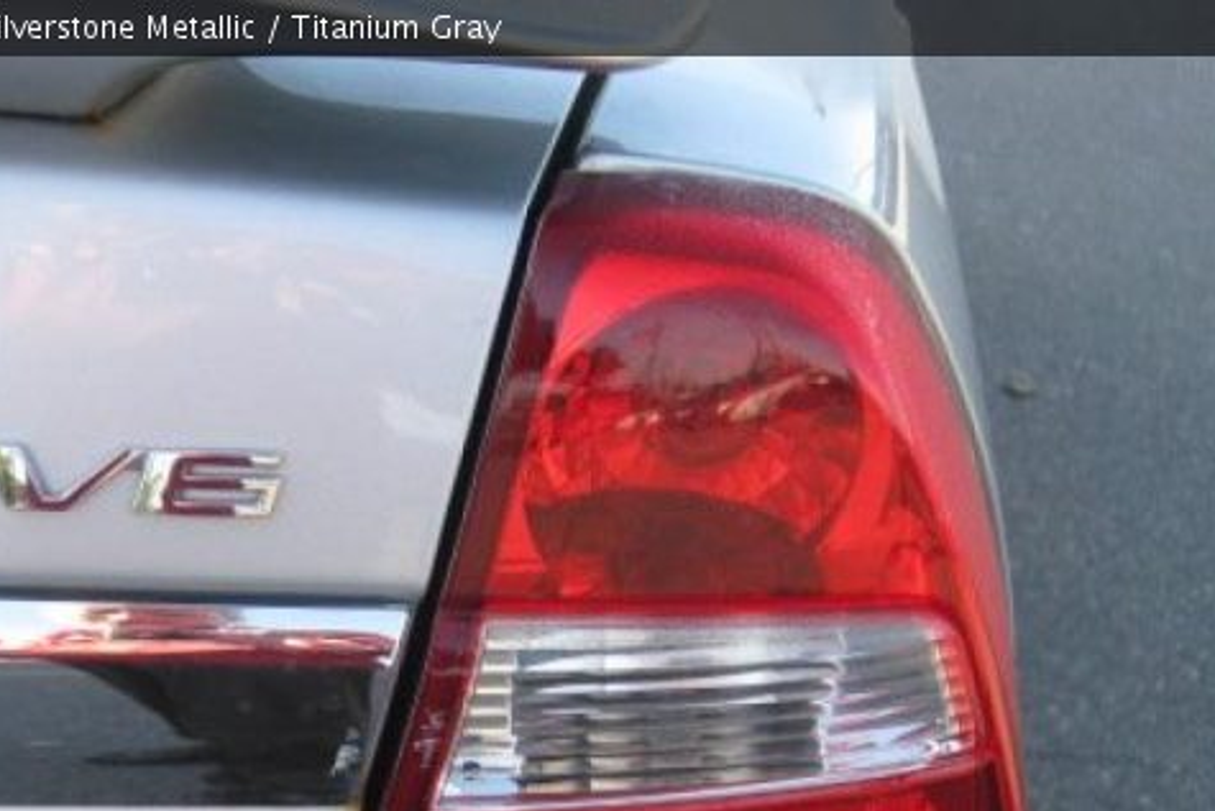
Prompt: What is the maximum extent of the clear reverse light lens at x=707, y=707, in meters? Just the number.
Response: 0.17

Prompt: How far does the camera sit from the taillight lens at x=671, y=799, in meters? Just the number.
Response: 1.24

